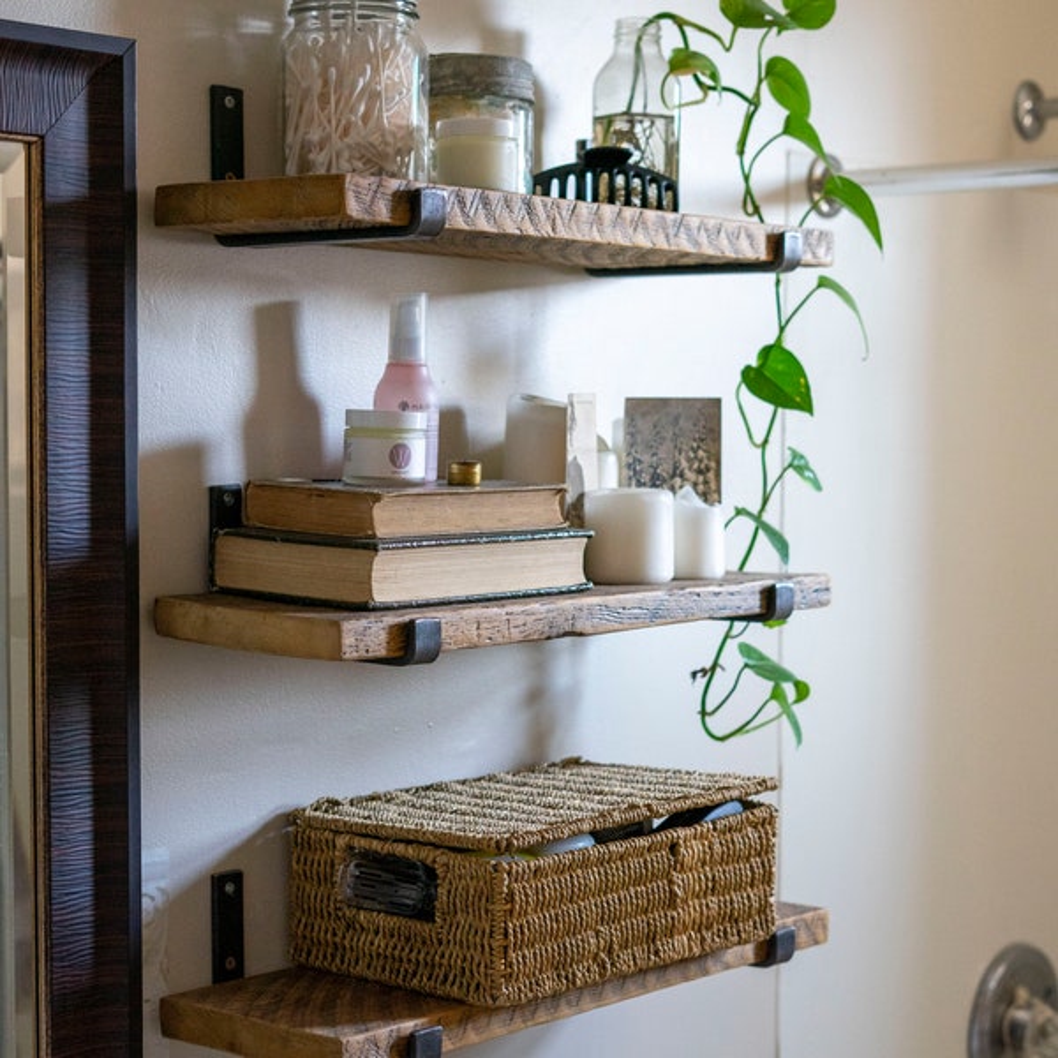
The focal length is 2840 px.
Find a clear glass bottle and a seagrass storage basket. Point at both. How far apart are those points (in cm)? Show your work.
Clear glass bottle: pixel (639, 99), depth ≈ 209.1 cm
Seagrass storage basket: pixel (535, 903), depth ≈ 189.1 cm
Gap in the image plane ≈ 57.1 cm
Depth gap = 209.1 - 189.1 = 20.0 cm
Distance = sqrt(gap in the image plane^2 + depth gap^2) = sqrt(57.1^2 + 20.0^2) = 60.5 cm
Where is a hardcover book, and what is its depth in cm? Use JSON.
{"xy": [397, 565], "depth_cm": 184.0}
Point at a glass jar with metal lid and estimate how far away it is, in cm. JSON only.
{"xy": [482, 115], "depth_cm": 196.1}
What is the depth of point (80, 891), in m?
1.845
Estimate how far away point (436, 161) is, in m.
1.932
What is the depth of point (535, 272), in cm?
215.6
